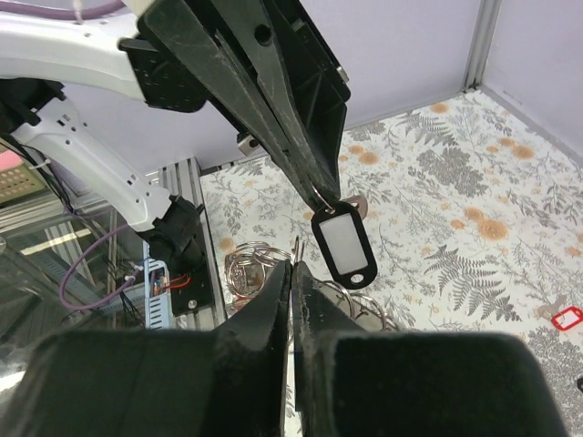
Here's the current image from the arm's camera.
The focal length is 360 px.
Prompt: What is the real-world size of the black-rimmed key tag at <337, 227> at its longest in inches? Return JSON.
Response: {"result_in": 1.5}

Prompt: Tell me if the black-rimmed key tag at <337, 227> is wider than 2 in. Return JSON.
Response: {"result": false}

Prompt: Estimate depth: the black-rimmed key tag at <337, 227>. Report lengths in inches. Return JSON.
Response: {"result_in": 6.1}

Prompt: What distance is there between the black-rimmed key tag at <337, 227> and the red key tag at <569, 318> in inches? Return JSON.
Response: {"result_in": 20.2}

